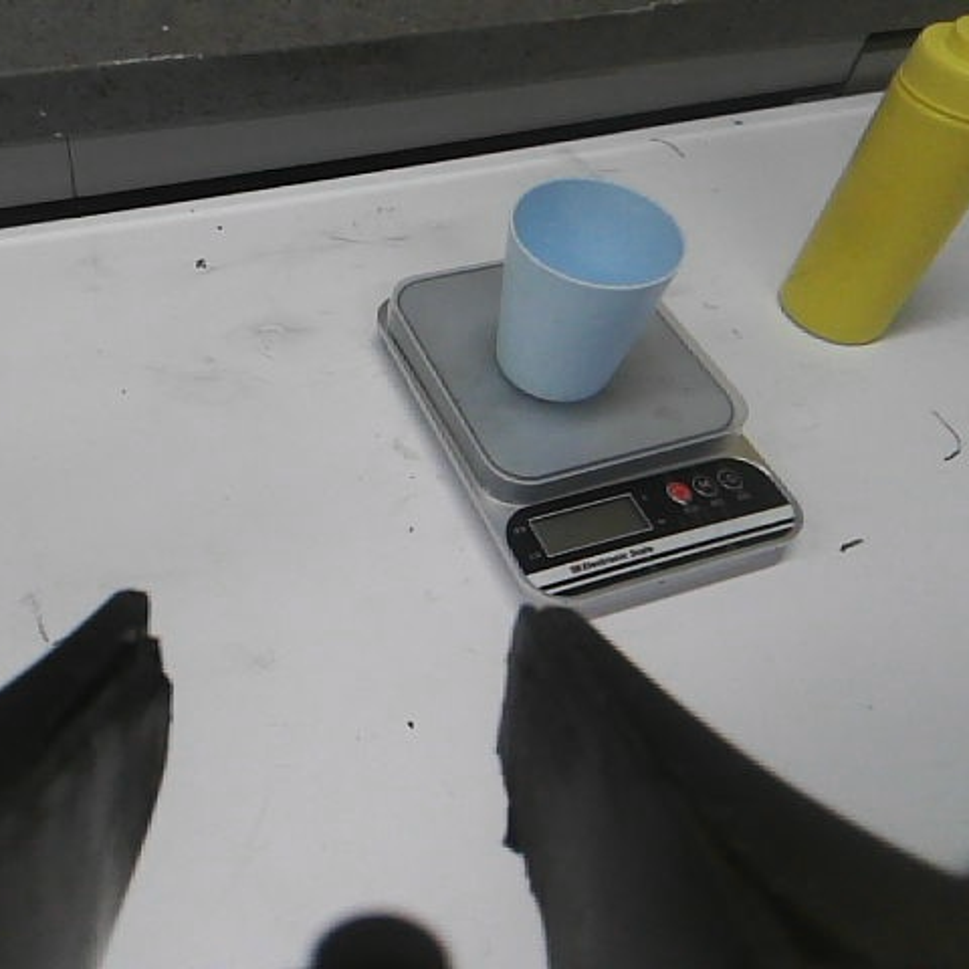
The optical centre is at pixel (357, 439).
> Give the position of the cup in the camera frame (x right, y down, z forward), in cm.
11.0, -8.7, 45.9
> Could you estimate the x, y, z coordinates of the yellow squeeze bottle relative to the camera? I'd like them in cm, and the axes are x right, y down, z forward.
28.3, -14.2, 49.4
